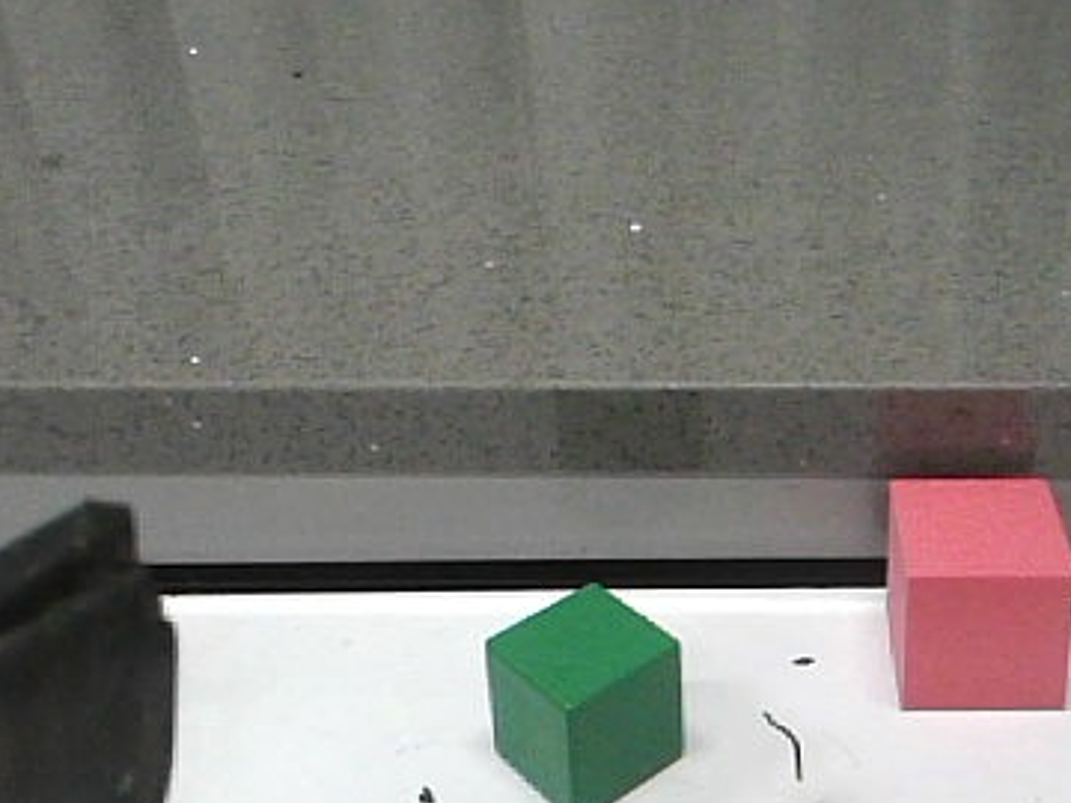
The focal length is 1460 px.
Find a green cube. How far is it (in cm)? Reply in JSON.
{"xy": [587, 673], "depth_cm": 47.4}
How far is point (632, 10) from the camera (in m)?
1.03
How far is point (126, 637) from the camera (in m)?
0.09
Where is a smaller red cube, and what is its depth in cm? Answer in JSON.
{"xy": [983, 575], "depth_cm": 49.9}
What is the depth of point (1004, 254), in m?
0.65
